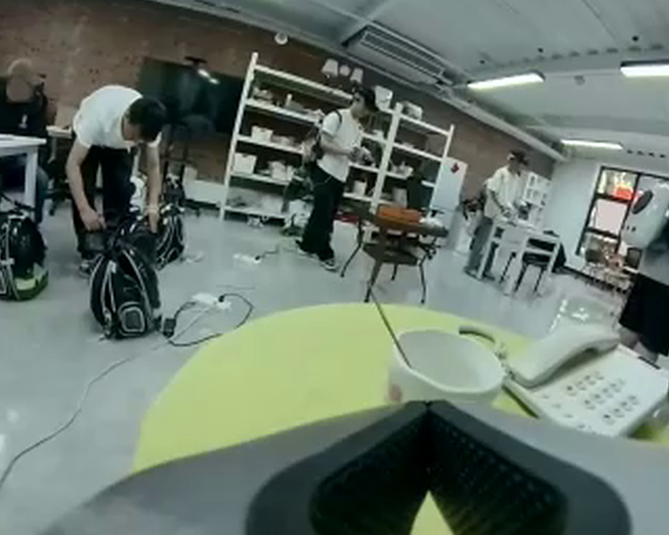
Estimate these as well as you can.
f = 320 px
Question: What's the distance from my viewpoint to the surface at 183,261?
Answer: About 237 cm

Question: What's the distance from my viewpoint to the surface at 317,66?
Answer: About 379 cm

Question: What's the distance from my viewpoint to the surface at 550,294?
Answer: About 326 cm

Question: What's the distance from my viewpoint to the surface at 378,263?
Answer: About 233 cm

